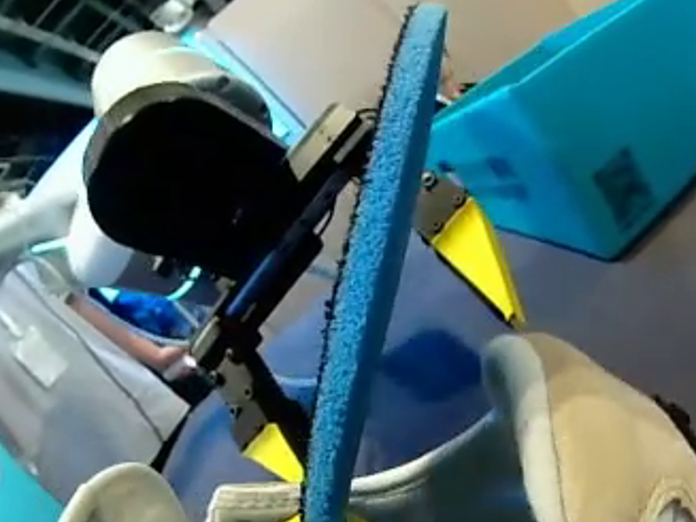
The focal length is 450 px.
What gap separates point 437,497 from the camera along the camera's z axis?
0.369ft

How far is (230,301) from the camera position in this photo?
0.656 ft

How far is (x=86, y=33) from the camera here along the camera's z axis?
4.482m

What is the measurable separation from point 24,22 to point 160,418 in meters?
5.293

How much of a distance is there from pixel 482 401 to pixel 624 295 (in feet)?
0.390

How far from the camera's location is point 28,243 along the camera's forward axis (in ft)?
1.787

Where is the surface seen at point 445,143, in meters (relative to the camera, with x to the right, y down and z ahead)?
(0.102, -0.126, 0.457)

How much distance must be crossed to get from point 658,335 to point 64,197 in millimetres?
738

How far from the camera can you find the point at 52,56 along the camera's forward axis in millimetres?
4404

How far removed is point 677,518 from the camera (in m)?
0.071

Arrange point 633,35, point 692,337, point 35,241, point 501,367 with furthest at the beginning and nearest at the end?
point 35,241 > point 633,35 > point 692,337 > point 501,367

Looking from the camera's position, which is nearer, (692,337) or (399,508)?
(399,508)

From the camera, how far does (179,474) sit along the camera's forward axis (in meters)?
0.588

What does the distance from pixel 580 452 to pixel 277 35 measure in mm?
2067

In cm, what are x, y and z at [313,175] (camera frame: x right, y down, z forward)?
(-1.3, -3.5, 17.8)

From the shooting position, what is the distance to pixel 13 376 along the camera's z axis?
2.064 feet

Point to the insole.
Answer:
[367,307]

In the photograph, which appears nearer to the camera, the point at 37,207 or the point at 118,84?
the point at 118,84
